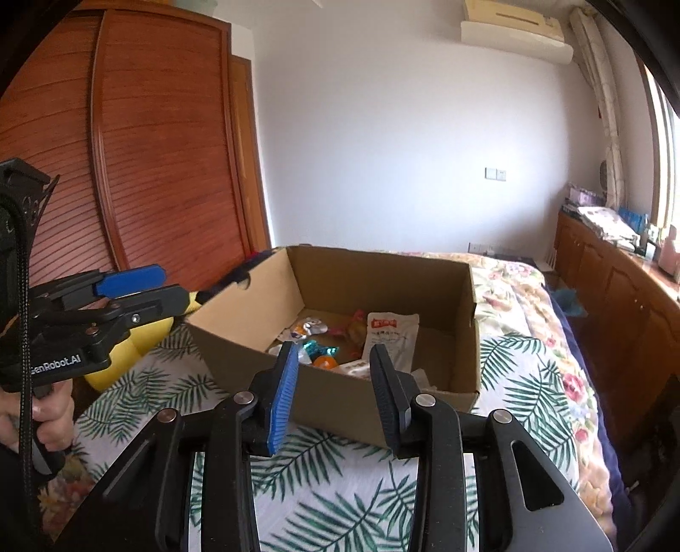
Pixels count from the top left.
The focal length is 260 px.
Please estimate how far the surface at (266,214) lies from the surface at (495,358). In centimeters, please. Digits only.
230.5
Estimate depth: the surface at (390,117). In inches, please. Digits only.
63.4
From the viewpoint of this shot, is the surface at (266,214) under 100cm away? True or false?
False.
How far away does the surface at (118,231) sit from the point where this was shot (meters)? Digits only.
0.650
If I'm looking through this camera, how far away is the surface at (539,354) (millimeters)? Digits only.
307
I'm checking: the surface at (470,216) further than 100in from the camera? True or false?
False.
